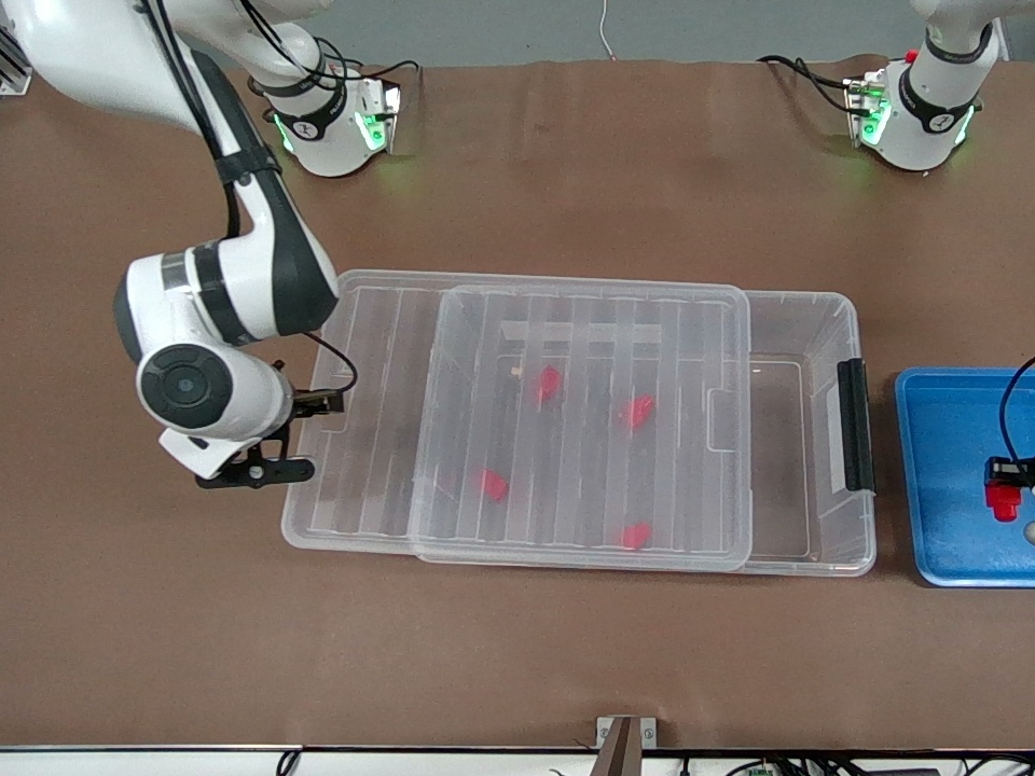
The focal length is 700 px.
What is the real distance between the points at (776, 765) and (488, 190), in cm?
105.3
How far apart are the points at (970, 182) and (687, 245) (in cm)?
53.7
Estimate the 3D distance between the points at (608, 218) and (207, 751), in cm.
102.8
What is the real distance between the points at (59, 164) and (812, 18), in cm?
231.3
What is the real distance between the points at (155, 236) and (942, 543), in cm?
144.2
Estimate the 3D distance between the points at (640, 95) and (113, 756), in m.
1.36
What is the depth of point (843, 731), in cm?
96.2
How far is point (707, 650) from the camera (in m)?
1.00
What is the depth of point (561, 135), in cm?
131.8
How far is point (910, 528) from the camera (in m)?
1.05
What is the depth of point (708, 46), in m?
2.49
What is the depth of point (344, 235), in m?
1.26
